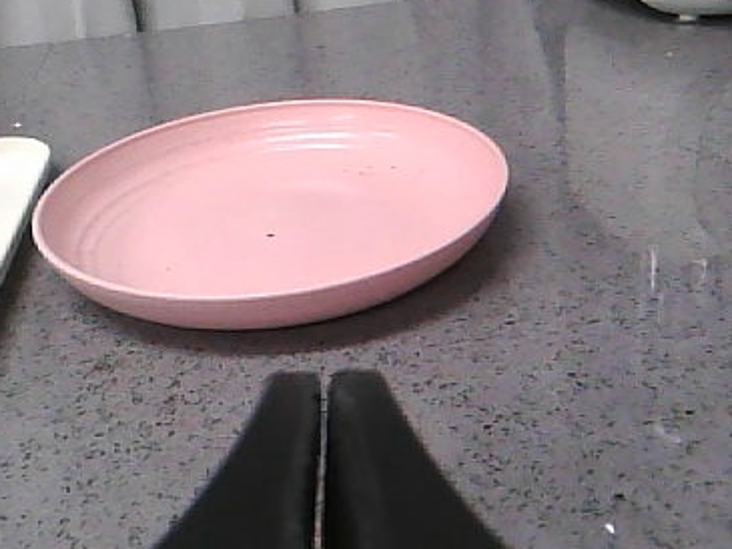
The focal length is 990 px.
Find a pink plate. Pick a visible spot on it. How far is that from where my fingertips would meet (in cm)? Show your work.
Where the fingertips would meet: at (327, 447), depth ≈ 12.0 cm
Pink plate: at (279, 213), depth ≈ 44.2 cm
Forward = object depth - fingertip depth = 44.2 - 12.0 = 32.2 cm
Right of the fingertips ≈ -2.1 cm
Down from the fingertips ≈ -2.4 cm
Straight-line distance = √(forward² + right² + down²) = √(32.2² + (-2.1)² + (-2.4)²) = 32.4 cm
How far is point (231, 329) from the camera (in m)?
0.35
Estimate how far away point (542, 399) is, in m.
0.31
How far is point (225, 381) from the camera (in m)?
0.34
